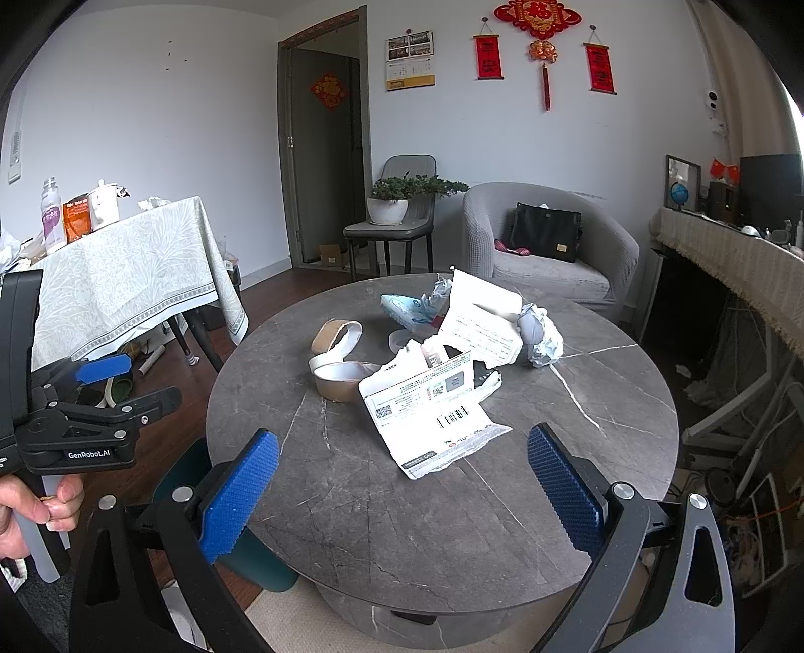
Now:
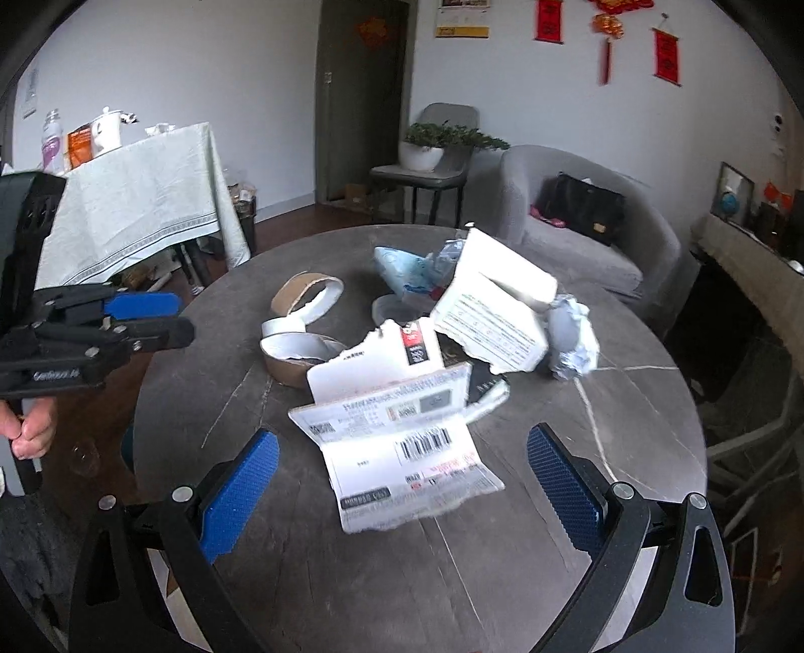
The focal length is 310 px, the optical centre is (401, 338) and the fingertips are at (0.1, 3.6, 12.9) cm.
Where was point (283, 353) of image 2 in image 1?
[334, 376]
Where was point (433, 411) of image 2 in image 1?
[454, 391]
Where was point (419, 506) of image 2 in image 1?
[458, 452]
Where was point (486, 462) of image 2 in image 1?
[496, 422]
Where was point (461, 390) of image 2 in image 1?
[470, 372]
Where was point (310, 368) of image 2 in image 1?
[360, 381]
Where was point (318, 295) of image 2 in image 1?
[344, 337]
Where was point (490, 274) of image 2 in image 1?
[473, 300]
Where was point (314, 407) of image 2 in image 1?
[380, 393]
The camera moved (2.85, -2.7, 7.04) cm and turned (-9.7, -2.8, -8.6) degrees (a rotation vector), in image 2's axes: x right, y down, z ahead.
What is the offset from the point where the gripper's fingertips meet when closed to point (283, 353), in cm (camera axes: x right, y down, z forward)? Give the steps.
In image 1: (334, 376)
Lens distortion: small
Corrected for the turn = (334, 376) rotated by (9.7, 2.8, 8.6) degrees = (349, 314)
Disparity in x = 349 − 283 = 66 px
Pixels from centre = 349 − 401 = -52 px
Depth = (focal length × move right − pixels from centre × move ahead) / disparity = (310 × 2.85 − (-52) × 7.04) / 66 = (883.5 − (-366.08)) / 66 = 1249.58 / 66 = 18.9 cm
Right of the camera ≈ -7.6 cm
Down from the camera ≈ 1.0 cm
From the fingertips = (right, down, depth) − fingertips = (-7.6, 1.0, 18.9) − (0.1, 3.6, 12.9) = (-7.7, -2.6, 6.0) cm
Would closing now pinch that exact spot? no
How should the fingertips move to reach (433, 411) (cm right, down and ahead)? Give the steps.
In image 1: (454, 391)
Lens distortion: small
Corrected for the turn = (454, 391) rotated by (9.7, 2.8, 8.6) degrees = (464, 347)
Disparity in y = 347 − 411 = -64 px
Pixels from centre = 347 − 338 = 9 px
Depth = (focal length × move down − pixels from centre × move ahead) / disparity = (310 × (-2.7) − 9 × 7.04) / (-64) = (-837 − 63.36) / (-64) = -900.36 / (-64) = 14.1 cm
Right of the camera = (x − centre x) × depth / focal length = (433 − 401) × 14.1 / 310 = 1.5 cm
Down from the camera = (y − centre y) × depth / focal length = (411 − 338) × 14.1 / 310 = 3.3 cm
From the fingertips = (right, down, depth) − fingertips = (1.5, 3.3, 14.1) − (0.1, 3.6, 12.9) = (1.4, -0.3, 1.2) cm
Would closing now pinch that exact spot? maybe
